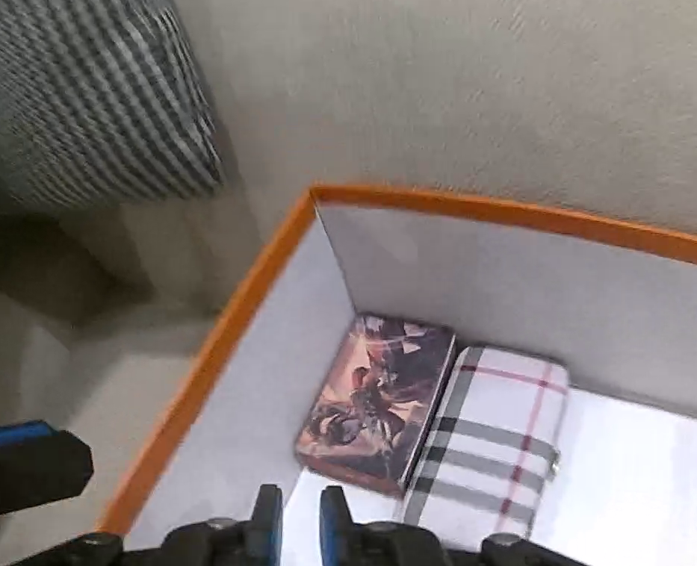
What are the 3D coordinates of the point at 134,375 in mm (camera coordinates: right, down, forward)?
(-142, 59, 343)

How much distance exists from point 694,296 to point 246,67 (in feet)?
0.689

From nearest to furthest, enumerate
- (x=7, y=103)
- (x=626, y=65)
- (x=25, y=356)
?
(x=626, y=65) < (x=7, y=103) < (x=25, y=356)

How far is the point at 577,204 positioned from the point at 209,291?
237 mm

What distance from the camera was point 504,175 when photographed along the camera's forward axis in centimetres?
21.8

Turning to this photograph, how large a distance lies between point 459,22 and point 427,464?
0.603 feet

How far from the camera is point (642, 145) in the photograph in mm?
183

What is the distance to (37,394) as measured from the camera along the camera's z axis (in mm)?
350

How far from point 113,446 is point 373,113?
0.248 m

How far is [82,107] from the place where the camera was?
21.5 cm

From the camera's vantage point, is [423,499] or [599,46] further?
[423,499]

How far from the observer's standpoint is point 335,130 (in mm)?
242

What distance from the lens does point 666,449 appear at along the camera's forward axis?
0.209m

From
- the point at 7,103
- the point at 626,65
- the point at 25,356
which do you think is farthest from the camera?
the point at 25,356

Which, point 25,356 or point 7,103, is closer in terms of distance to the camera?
point 7,103

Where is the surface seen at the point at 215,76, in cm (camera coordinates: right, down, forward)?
(-5.8, -9.6, 23.5)

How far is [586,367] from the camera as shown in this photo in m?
0.236

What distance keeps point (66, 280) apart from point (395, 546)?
37.8cm

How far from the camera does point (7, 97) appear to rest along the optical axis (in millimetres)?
209

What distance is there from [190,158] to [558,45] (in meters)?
0.159

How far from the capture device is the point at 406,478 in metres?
0.230

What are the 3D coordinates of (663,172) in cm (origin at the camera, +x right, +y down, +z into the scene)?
(12.0, -4.6, 18.3)

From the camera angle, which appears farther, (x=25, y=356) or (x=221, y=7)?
(x=25, y=356)
